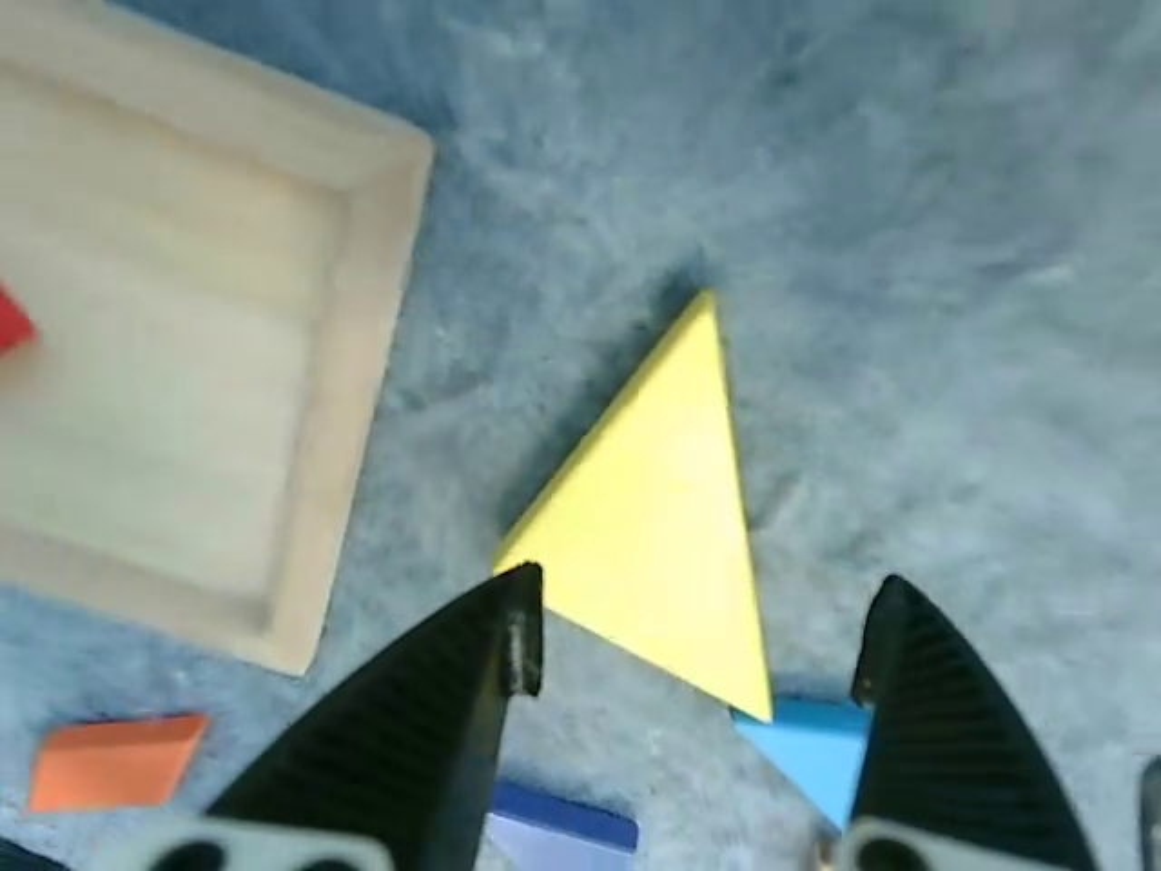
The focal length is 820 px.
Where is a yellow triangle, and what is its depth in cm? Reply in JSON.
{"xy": [657, 518], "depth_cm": 14.7}
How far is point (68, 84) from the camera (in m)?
0.12
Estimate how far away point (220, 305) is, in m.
0.14
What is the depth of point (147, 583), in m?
0.17
